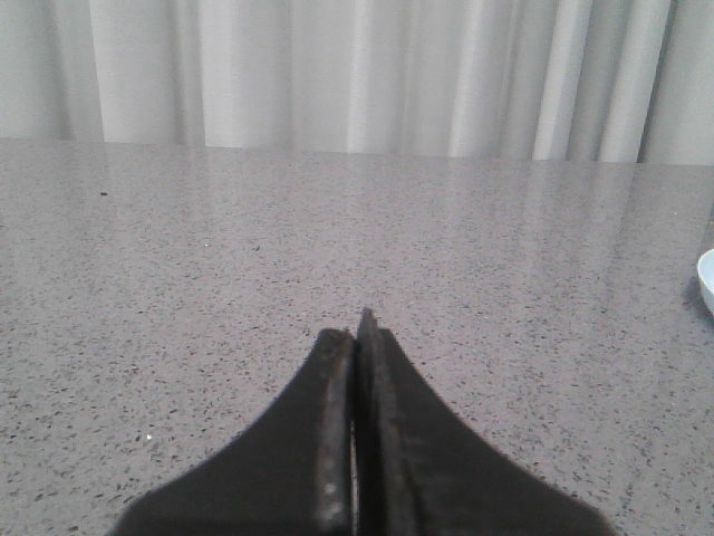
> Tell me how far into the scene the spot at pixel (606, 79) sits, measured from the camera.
about 67.1 cm
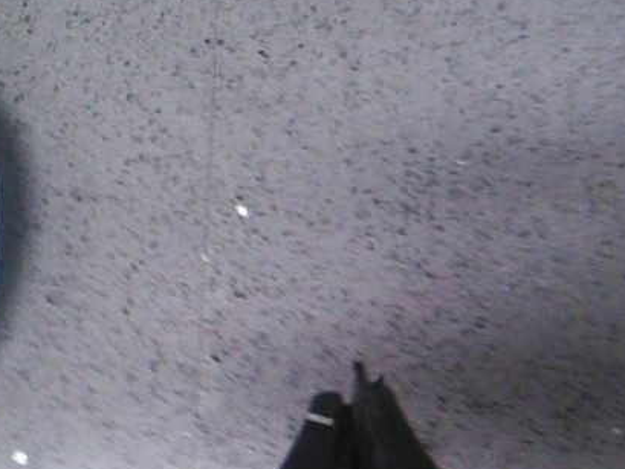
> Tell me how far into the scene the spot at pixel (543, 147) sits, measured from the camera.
about 27.9 cm
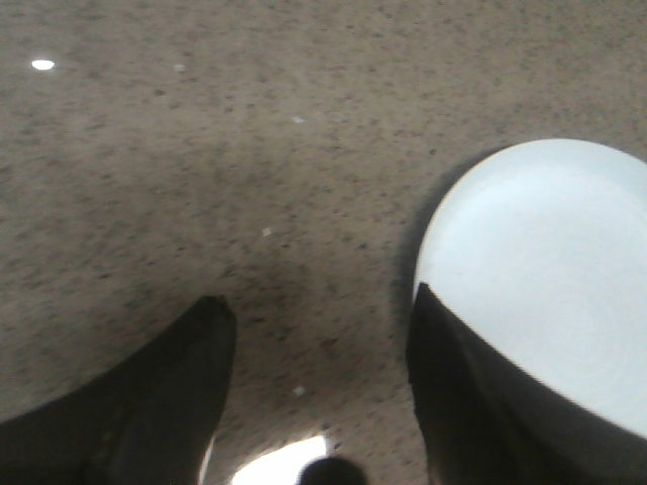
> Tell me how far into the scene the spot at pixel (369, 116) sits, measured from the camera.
about 24.7 cm
